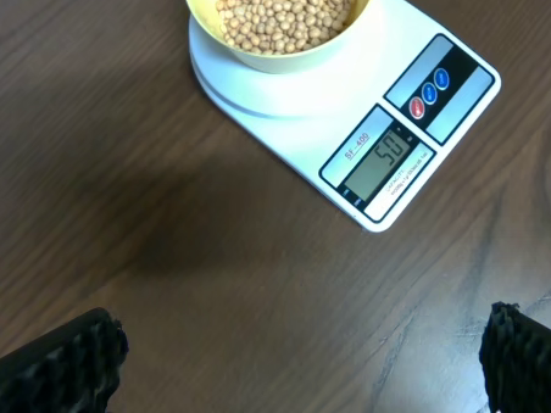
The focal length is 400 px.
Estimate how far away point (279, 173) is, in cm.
29.6
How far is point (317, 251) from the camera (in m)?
0.284
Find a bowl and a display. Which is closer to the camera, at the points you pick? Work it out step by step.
Bowl: at (279, 61), depth ≈ 23.4 cm
Display: at (388, 152), depth ≈ 27.7 cm
Compare the depths: 23.4 < 27.7
Answer: bowl
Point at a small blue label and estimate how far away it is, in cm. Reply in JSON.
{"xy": [441, 76], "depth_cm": 28.6}
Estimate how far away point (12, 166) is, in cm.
30.9
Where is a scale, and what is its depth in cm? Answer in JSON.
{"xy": [363, 120], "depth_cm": 27.9}
